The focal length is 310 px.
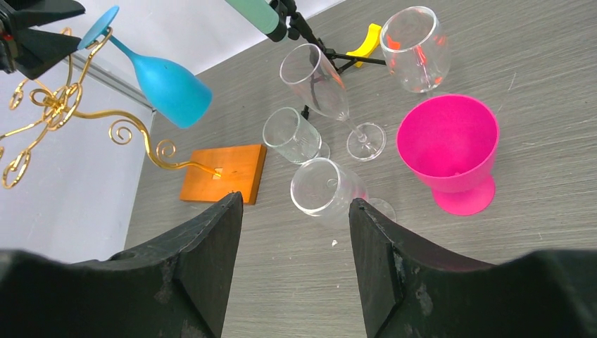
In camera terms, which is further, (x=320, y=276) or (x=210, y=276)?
(x=320, y=276)

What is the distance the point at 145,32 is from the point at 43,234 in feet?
1.778

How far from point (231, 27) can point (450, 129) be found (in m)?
0.630

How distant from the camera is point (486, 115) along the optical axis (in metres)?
0.261

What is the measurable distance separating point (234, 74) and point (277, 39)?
1.252 ft

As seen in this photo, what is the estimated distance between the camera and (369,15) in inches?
23.52

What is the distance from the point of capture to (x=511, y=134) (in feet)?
1.282

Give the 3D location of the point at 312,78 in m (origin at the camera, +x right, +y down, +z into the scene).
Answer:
(0.014, -0.099, 0.330)

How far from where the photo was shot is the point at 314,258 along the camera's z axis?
477mm

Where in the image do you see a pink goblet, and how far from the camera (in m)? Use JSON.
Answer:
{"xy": [450, 140], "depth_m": 0.331}

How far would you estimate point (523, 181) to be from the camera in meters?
0.366

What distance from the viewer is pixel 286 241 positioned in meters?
0.516

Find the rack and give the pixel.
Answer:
(91, 113)

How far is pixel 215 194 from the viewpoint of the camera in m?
0.622

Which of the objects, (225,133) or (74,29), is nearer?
(225,133)

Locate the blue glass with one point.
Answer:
(169,84)

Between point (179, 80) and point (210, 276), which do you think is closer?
point (210, 276)

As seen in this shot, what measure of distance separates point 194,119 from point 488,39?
1.522ft

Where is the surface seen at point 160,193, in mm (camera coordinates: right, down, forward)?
(-353, 59, 763)

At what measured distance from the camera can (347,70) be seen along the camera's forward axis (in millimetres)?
576
